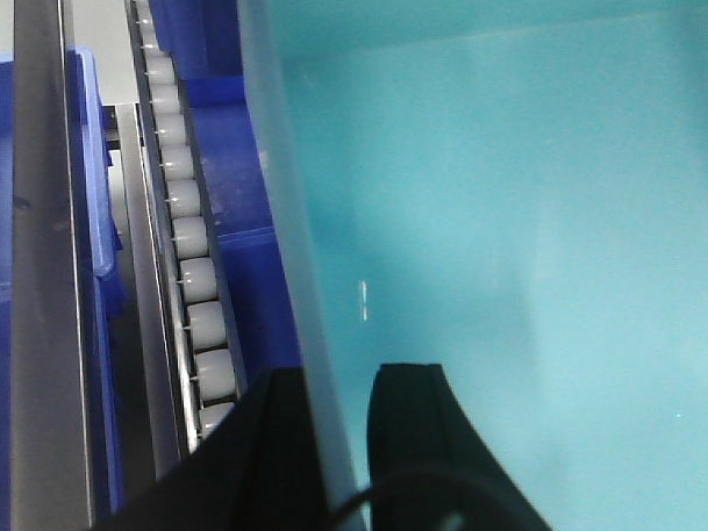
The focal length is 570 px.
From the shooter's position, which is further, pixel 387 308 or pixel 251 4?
pixel 387 308

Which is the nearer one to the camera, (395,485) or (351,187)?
(395,485)

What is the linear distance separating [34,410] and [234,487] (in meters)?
0.29

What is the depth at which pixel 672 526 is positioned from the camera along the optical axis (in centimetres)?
20.1

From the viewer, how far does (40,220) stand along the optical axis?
382 mm

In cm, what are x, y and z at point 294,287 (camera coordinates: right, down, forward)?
(-1.5, 0.6, 14.4)

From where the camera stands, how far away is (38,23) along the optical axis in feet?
1.50

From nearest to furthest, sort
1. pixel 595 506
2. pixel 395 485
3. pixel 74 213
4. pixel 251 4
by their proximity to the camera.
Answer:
pixel 395 485, pixel 251 4, pixel 595 506, pixel 74 213

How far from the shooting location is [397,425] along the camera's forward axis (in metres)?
0.09

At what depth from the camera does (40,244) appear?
0.37 metres

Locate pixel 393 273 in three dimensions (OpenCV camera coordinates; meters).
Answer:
(0.015, 0.003, 0.218)

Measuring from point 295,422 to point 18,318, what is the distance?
304 millimetres

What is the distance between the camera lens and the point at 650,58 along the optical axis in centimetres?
21.5

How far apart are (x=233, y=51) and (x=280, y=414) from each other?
14.59 inches

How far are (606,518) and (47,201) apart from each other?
1.216 ft

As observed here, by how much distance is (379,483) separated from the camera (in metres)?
0.08

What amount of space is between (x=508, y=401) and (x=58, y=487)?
229mm

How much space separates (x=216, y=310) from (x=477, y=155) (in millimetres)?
248

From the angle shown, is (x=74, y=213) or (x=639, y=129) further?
(x=74, y=213)

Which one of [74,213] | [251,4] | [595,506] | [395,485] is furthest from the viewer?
[74,213]

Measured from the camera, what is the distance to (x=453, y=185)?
0.22 metres

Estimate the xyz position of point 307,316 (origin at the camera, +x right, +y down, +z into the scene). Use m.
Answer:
(-0.010, 0.011, 0.124)

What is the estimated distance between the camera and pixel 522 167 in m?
0.21
